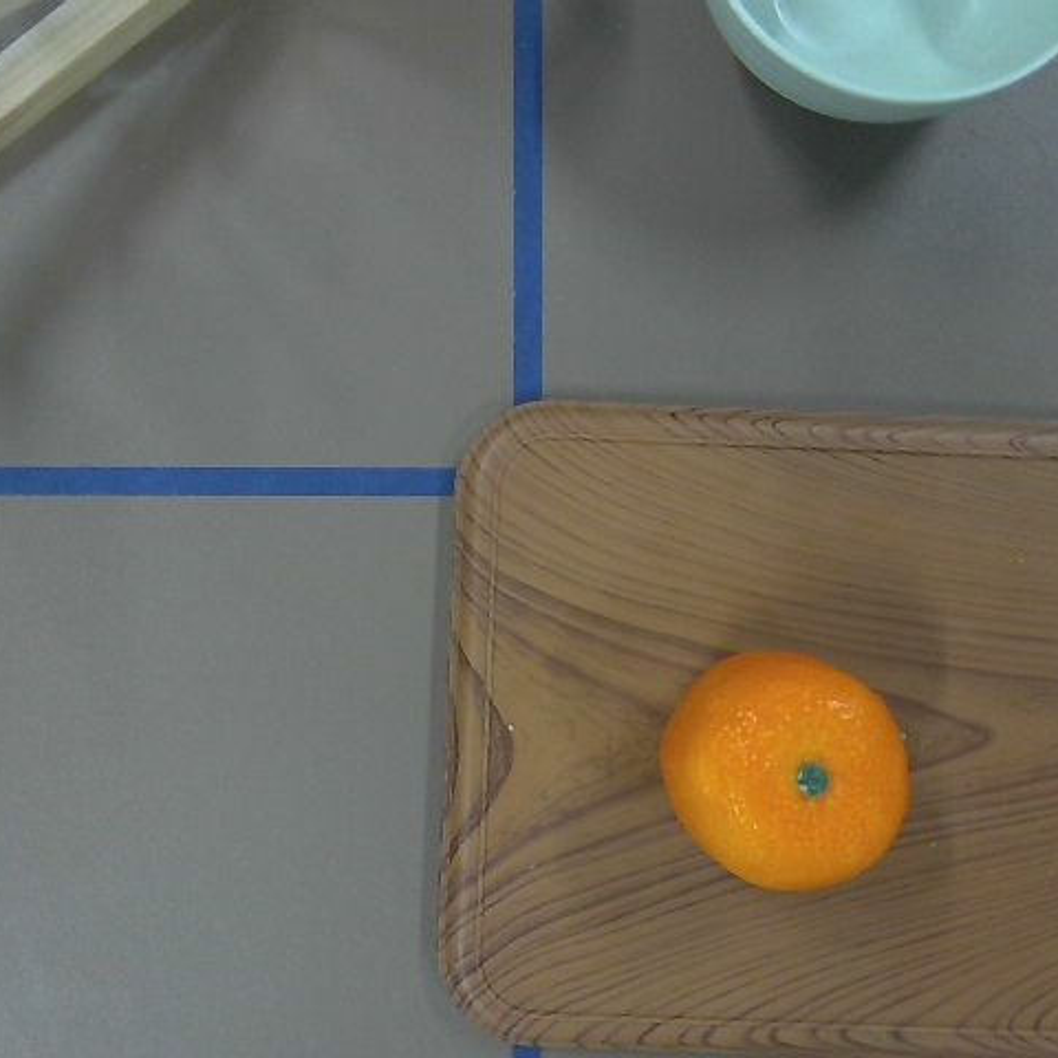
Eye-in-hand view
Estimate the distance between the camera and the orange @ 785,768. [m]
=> 0.298
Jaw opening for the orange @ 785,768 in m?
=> 0.073
